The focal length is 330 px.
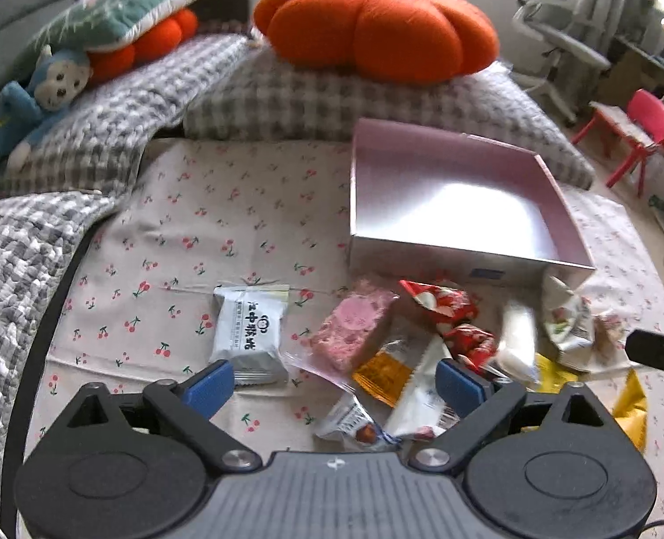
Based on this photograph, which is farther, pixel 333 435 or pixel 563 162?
pixel 563 162

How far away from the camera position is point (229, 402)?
21.7 centimetres

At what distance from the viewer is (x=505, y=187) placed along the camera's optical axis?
37.7 centimetres

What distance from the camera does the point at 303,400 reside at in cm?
22.3

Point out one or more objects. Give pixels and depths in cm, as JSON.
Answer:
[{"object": "white packet", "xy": [251, 335], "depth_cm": 23.4}, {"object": "pink bar", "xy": [355, 324], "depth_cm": 23.3}, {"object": "cherry-print cloth", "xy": [196, 216], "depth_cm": 32.5}, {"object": "pink box", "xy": [430, 256], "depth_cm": 25.8}]

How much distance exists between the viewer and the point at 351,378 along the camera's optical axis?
22.0 cm

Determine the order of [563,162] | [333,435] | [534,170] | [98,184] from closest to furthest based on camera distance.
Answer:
[333,435], [98,184], [534,170], [563,162]

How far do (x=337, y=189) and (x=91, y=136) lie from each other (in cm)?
33.5

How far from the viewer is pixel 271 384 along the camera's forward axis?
228 mm

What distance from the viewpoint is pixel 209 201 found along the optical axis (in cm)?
33.8

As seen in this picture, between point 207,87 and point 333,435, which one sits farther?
point 207,87

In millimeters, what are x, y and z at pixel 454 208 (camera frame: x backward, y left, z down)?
(-344, -136, -69)

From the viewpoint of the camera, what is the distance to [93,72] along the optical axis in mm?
387

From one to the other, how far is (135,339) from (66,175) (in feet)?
0.887

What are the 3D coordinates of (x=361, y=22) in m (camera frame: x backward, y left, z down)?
(-0.306, -0.034, -0.295)

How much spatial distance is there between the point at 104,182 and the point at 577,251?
0.541 m

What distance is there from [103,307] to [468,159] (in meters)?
0.451

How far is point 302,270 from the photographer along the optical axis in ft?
0.947
